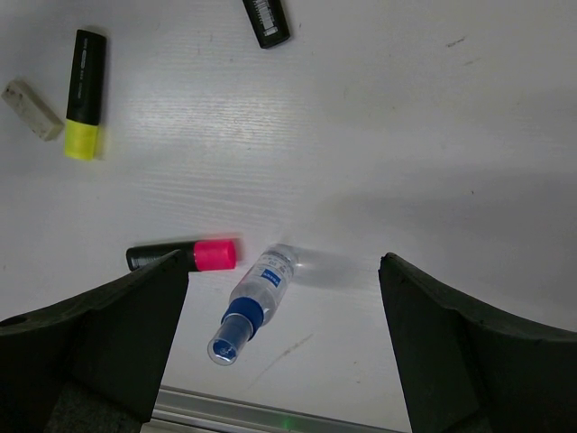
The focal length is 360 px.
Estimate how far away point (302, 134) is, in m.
0.277
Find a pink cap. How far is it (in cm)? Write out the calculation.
Location: (213, 254)
Endpoints: (195, 256), (235, 253)
Size in pixels = √((235 - 195)² + (256 - 253)²) = 40 px
True size ≈ 3.5 cm
Distance = focal length × true size / size in pixels = 360 × 3.5 / 40 = 31.5 cm
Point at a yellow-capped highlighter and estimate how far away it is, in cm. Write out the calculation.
Location: (87, 80)
Endpoints: (78, 159), (93, 32)
Size in pixels = √((93 - 78)² + (159 - 32)²) = 128 px
True size ≈ 10.4 cm
Distance = focal length × true size / size in pixels = 360 × 10.4 / 128 = 29.2 cm
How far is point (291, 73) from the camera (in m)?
0.268
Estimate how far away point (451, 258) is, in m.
0.277
